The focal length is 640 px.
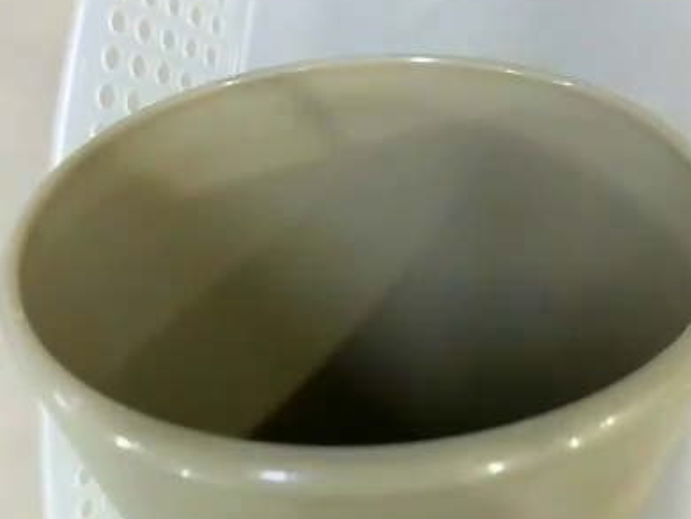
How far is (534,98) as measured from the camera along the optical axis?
0.112 meters

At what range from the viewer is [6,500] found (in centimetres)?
28.5

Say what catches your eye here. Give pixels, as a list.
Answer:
- tan cup (383, 390)

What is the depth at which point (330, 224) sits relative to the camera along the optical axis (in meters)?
0.131

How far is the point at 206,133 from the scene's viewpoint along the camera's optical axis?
4.60 inches

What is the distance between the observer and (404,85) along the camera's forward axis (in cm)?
12.1

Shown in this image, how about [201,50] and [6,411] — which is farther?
[6,411]

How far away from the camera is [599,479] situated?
0.193 feet

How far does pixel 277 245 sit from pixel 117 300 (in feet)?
0.117

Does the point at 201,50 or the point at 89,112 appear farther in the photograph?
the point at 201,50

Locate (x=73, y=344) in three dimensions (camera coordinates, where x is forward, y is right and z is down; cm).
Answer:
(9.2, -4.2, 1.2)

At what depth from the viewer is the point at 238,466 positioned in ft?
0.176

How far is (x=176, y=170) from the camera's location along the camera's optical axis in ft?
0.376

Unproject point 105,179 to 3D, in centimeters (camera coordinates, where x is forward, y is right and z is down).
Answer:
(10.4, -4.1, -1.4)

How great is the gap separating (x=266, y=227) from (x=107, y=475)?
0.071 meters

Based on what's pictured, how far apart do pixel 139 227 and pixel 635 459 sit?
8.8 centimetres

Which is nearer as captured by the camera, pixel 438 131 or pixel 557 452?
pixel 557 452

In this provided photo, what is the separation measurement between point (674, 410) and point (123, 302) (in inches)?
3.49
